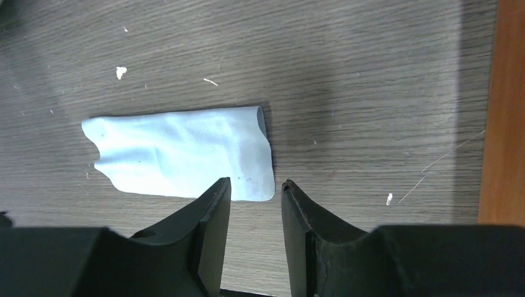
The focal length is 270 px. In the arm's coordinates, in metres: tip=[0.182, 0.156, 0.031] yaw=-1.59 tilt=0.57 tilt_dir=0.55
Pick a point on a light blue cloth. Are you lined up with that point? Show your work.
Light blue cloth: pixel (170, 151)
Going straight down, the gripper lands at: (265, 168)
Offset right in the image ≈ -0.067 m
Offset up in the image ≈ 0.003 m
Image right, in the arm's axes = (cos(yaw), sin(yaw)) = (cos(-1.59), sin(-1.59)) = (-0.019, -1.000)
Image up, in the arm's axes = (-sin(yaw), cos(yaw)) = (1.000, -0.019)
Move = offset right · image right + offset up · image up = -0.067 · (-0.019, -1.000) + 0.003 · (1.000, -0.019) = (0.004, 0.067) m
Goal = tip + move = (0.182, 0.156) + (0.004, 0.067) = (0.186, 0.223) m
Distance to move = √(0.004² + 0.067²) = 0.067 m
Lined up (within 0.02 m)? 0.067 ≥ 0.02, so no
